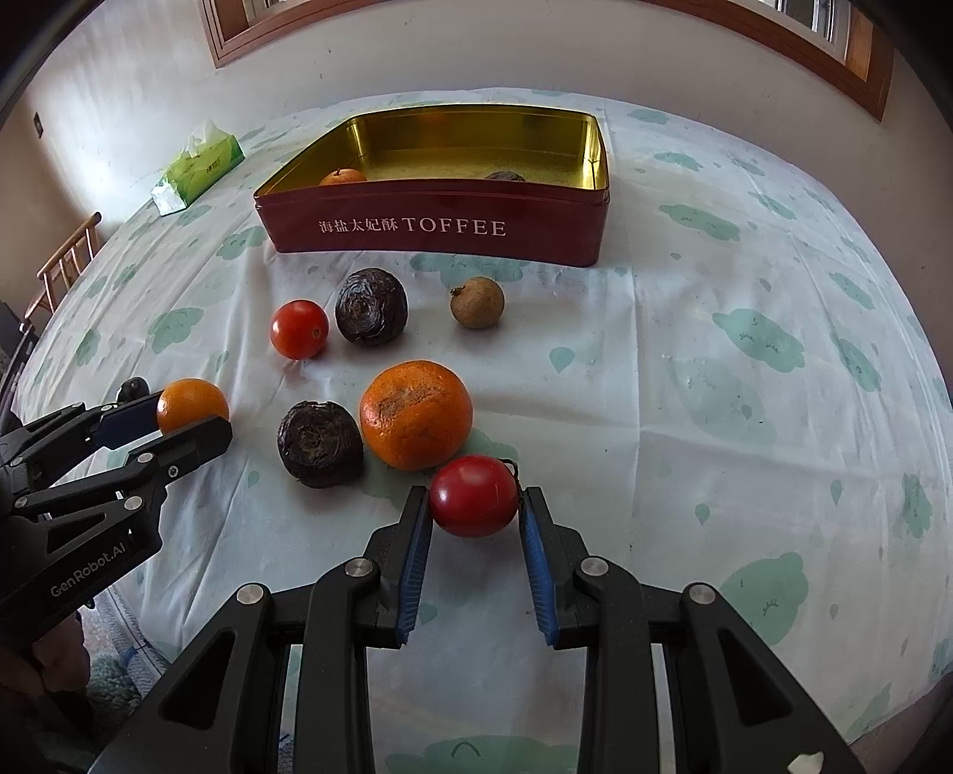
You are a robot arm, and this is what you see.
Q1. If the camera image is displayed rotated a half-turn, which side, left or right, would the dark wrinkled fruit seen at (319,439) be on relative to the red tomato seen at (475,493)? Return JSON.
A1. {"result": "right"}

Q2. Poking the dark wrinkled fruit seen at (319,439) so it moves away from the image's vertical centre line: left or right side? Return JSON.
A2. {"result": "right"}

